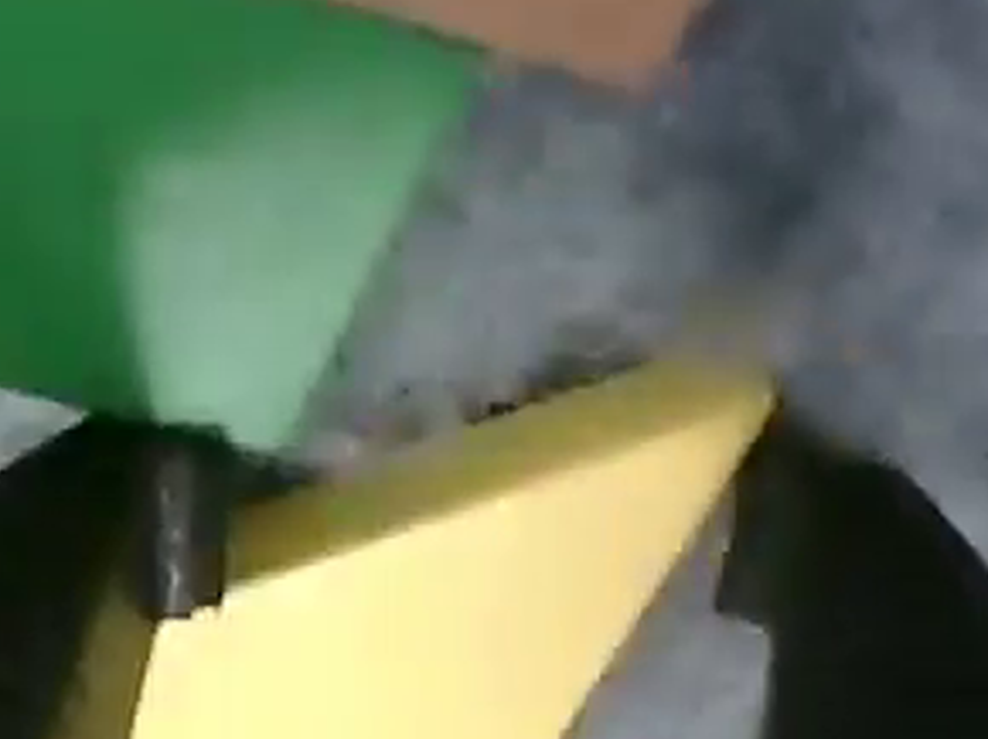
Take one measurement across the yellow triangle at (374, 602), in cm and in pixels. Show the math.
Physical size ≈ 3.4 cm
Opposite edges: (246, 513), (565, 734)
Apparent size = √((565 - 246)² + (734 - 513)²) = 388 px
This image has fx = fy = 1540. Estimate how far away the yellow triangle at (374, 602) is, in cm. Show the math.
Distance = focal length · physical size / apparent size = 1540 · 3.4 / 388 = 13.5 cm
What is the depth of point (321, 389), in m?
0.11
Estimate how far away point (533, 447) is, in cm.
11.8
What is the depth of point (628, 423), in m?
0.12
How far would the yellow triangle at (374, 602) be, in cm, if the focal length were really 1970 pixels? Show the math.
Distance = focal length · physical size / apparent size = 1970 · 3.4 / 388 = 17.3 cm
